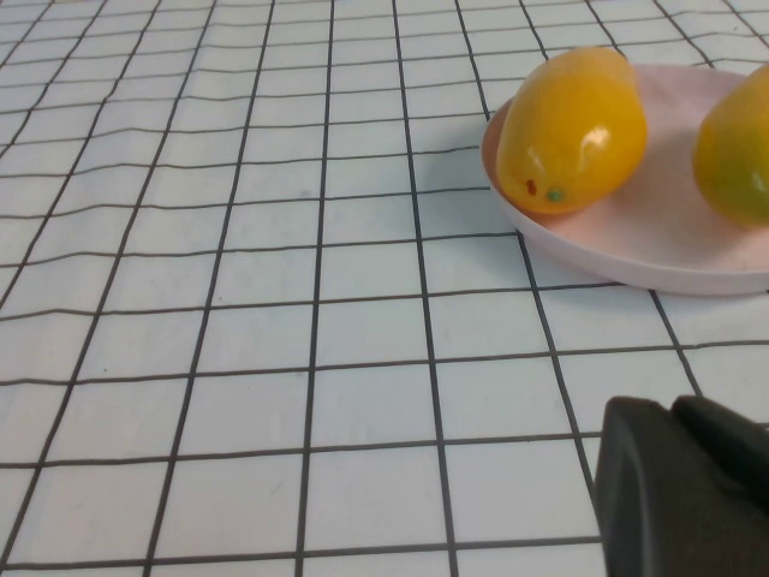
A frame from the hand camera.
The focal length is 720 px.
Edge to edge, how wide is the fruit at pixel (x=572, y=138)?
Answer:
0.064 m.
